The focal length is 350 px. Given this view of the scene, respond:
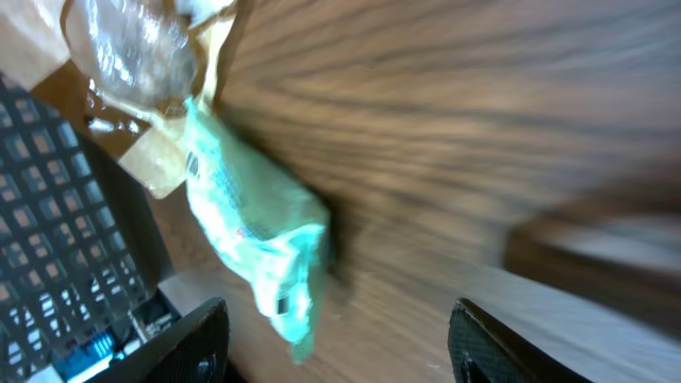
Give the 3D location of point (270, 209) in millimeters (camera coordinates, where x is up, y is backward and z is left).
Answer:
(-8, -144, 28)

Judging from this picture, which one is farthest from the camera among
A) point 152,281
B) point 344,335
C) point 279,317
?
point 152,281

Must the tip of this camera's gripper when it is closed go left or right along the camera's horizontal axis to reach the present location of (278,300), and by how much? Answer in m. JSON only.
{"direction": "left", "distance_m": 0.024}

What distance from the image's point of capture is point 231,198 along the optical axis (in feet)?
0.484

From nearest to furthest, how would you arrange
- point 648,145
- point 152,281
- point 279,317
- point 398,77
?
point 648,145 < point 398,77 < point 279,317 < point 152,281

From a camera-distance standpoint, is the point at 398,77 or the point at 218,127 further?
the point at 218,127

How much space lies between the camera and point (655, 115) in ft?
0.213

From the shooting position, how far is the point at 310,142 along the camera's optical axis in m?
0.147

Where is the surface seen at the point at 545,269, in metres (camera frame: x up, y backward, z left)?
(-0.022, -0.093, -0.056)

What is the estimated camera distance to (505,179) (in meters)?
0.091

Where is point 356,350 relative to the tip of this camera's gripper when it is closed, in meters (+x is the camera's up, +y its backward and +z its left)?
(-0.053, -0.093, -0.011)

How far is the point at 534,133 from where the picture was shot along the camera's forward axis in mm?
82

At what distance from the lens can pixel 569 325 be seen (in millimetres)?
93

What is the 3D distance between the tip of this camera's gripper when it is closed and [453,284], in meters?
0.047

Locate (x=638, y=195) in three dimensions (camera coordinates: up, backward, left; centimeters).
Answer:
(-0.1, -7.2, -6.3)

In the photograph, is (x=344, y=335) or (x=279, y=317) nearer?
(x=279, y=317)

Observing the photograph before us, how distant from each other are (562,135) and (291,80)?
0.100 metres

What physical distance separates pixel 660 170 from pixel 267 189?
126 millimetres

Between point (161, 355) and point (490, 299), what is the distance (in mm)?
94

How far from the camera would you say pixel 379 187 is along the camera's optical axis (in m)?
0.127

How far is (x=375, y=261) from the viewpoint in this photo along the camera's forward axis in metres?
0.146

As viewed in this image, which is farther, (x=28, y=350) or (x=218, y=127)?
(x=28, y=350)

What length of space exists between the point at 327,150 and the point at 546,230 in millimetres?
83

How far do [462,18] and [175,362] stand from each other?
9.9 cm

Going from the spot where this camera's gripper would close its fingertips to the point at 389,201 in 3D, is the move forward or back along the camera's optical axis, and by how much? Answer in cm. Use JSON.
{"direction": "forward", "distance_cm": 3.1}

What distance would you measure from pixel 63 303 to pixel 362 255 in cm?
44.8

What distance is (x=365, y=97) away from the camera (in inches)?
4.56
